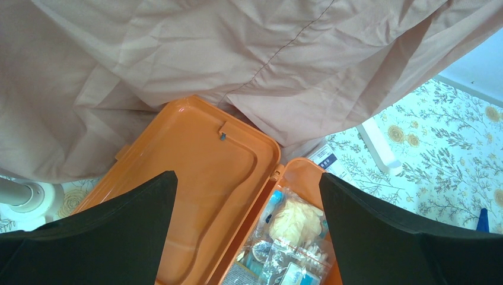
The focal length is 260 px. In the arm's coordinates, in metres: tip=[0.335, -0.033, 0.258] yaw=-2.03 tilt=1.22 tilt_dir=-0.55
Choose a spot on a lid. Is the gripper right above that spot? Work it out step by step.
Lid: at (196, 142)
Going straight down, the gripper lands at: (218, 205)
Gap right in the image ≈ -0.031 m
Gap up in the image ≈ 0.078 m
Image right, in the arm's axes = (cos(yaw), sin(yaw)) = (cos(-2.03), sin(-2.03)) = (-0.443, -0.896)
Image up, in the arm's axes = (-sin(yaw), cos(yaw)) = (0.896, -0.443)
Move = gap right × image right + gap up × image up = -0.031 × (-0.443, -0.896) + 0.078 × (0.896, -0.443) = (0.084, -0.007) m
Goal = tip + move = (0.335, -0.033) + (0.084, -0.007) = (0.419, -0.040) m
Length of the move = √(0.084² + (-0.007)²) = 0.084 m
Lined up (within 0.02 m)? 0.084 ≥ 0.02, so no
